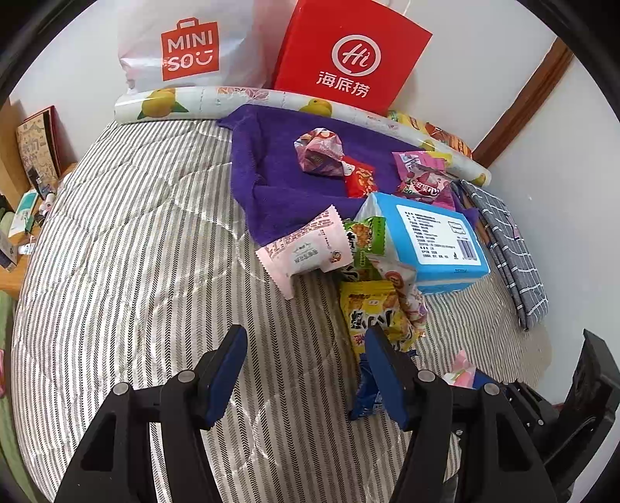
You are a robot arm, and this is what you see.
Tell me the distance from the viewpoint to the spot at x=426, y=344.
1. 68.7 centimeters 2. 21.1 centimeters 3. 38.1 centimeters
2

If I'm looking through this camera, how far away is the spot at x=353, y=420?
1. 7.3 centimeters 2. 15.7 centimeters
2

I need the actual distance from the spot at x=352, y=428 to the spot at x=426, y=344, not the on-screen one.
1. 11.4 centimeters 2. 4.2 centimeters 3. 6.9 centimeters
1

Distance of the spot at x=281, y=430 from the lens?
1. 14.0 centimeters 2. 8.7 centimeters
1

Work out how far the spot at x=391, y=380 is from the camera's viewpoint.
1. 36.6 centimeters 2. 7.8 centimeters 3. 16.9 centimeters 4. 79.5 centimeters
2

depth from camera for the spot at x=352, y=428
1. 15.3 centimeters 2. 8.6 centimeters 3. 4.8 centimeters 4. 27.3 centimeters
1

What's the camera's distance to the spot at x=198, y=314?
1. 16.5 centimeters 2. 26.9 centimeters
1

